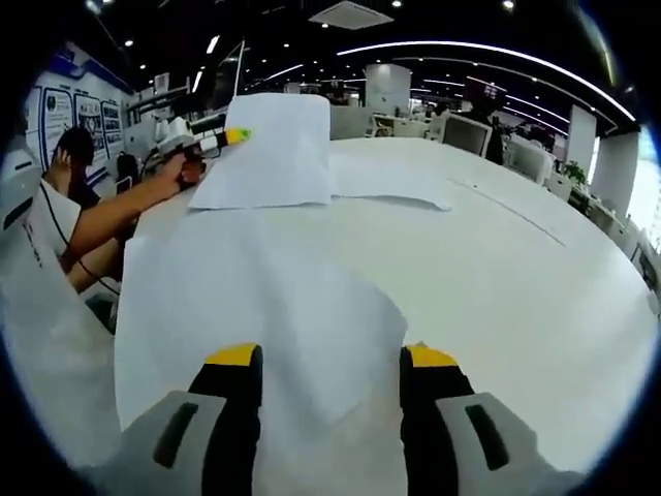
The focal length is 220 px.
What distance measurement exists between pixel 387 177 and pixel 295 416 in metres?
0.379

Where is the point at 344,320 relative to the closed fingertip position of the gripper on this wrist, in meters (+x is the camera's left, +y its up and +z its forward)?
(0.002, 0.009, 0.011)

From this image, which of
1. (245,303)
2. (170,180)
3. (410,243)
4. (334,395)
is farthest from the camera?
(170,180)

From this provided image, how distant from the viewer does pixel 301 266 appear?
182 millimetres

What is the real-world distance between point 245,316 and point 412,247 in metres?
0.162

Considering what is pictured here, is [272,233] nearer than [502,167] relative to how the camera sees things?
Yes

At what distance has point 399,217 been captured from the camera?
0.251 m

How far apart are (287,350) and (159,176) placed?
38.4 centimetres

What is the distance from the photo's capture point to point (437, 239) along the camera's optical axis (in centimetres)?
21.6

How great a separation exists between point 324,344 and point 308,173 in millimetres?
251

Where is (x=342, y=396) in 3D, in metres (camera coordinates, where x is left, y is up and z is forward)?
(-0.006, -0.078, 0.098)

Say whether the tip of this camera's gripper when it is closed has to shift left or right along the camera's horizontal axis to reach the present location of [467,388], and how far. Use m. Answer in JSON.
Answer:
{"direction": "right", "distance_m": 0.050}

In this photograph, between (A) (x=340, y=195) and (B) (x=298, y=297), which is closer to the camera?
(B) (x=298, y=297)

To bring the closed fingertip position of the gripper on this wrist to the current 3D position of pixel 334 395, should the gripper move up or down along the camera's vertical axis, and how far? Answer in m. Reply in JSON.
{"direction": "down", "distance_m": 0.022}

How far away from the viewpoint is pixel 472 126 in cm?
126.4

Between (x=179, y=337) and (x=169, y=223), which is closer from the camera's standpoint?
(x=179, y=337)

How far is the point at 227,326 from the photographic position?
0.132 m

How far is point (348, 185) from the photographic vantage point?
329 millimetres

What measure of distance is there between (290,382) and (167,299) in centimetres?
12.8

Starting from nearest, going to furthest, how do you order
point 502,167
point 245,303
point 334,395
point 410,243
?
point 334,395 < point 245,303 < point 410,243 < point 502,167

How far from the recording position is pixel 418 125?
9.833 ft

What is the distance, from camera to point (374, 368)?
0.365 ft

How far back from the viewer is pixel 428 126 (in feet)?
9.963

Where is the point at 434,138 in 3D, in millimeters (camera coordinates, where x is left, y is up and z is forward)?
(-1698, 1838, 2943)

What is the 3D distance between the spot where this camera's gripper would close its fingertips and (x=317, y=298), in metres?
0.040

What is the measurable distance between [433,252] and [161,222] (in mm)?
361

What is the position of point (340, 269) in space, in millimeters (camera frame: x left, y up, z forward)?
(-8, -15, 180)
